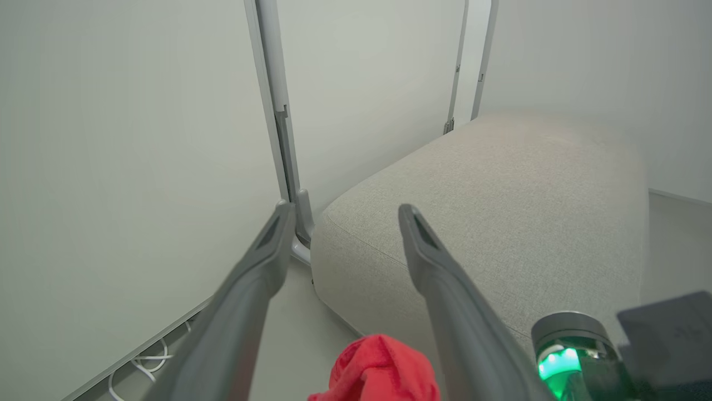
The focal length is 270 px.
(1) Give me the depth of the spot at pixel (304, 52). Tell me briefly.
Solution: It's roughly 27.2 inches from the lens.
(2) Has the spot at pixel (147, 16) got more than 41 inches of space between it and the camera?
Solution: no
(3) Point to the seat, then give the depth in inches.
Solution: (500, 195), 21.4 inches
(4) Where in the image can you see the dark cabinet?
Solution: This photo doesn't show any dark cabinet.
